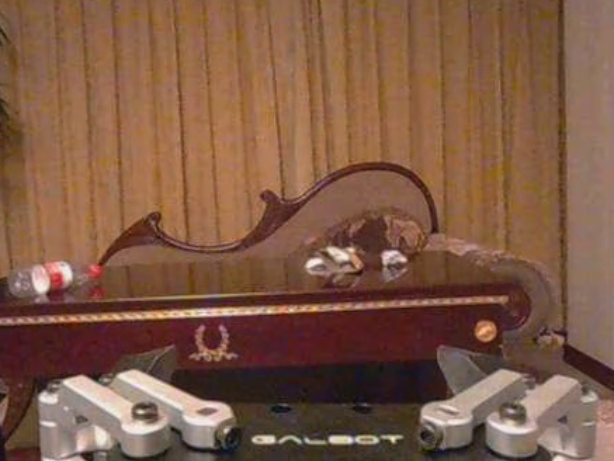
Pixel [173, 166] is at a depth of 10.4 ft.
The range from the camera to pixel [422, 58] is 10.5 ft.
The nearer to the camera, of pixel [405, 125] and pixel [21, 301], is pixel [21, 301].
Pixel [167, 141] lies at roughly 10.3 ft from the camera.
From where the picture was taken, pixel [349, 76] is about 10.4 ft away.
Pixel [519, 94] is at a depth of 10.6 ft.
